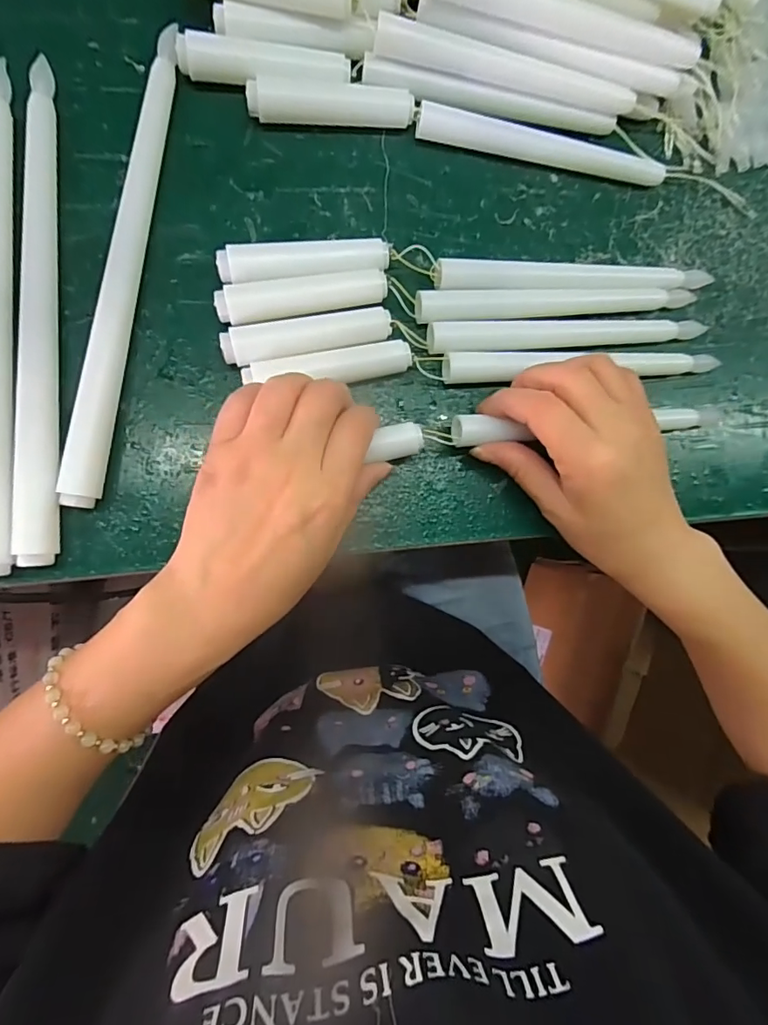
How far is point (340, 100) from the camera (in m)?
0.259
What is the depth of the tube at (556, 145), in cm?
28.5
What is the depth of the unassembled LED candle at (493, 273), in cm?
27.5
